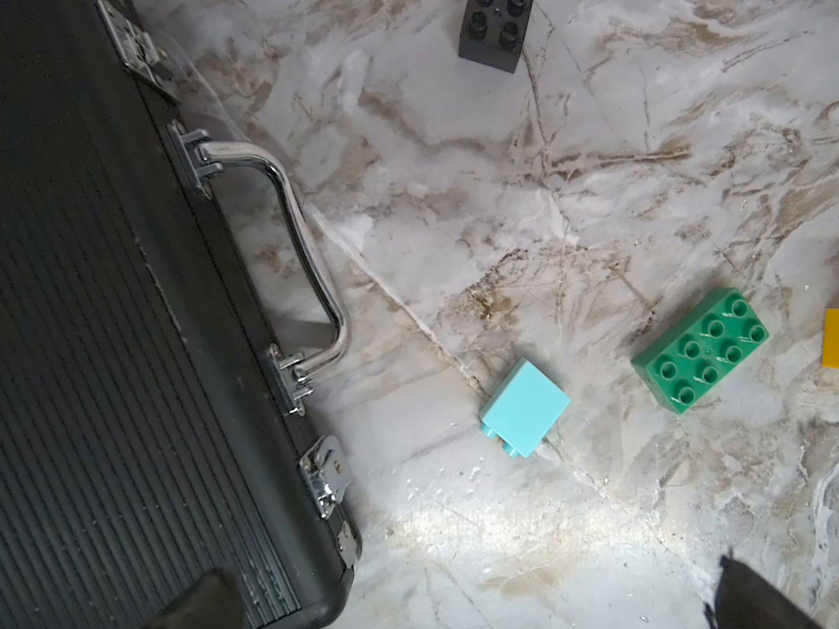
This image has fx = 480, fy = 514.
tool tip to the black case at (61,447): 18.9 centimetres.
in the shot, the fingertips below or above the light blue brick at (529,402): Below.
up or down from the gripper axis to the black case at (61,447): Down.
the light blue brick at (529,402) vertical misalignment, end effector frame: Down: 6.3 centimetres.
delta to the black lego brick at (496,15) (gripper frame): Right: 1.0 centimetres, up: 10.6 centimetres, forward: 21.4 centimetres.
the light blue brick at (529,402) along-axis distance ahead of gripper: 14.3 centimetres.
